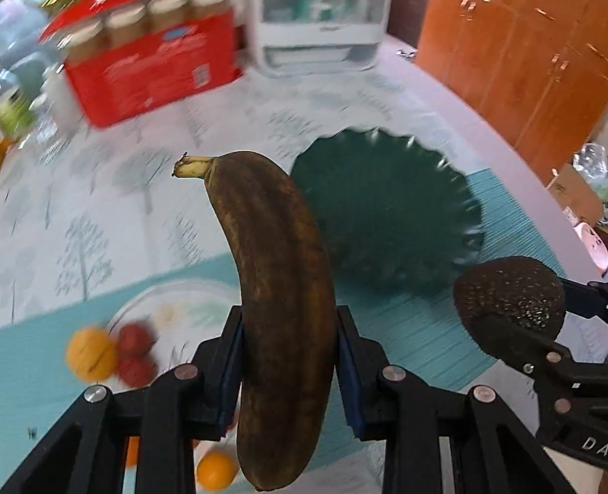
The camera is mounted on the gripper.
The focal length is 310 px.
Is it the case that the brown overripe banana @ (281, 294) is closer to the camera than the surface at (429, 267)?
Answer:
Yep.
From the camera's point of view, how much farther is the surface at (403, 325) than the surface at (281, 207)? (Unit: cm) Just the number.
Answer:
17.8
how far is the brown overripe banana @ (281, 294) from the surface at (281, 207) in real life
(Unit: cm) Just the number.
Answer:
3.1
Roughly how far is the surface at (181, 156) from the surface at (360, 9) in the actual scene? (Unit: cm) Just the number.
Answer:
41.4
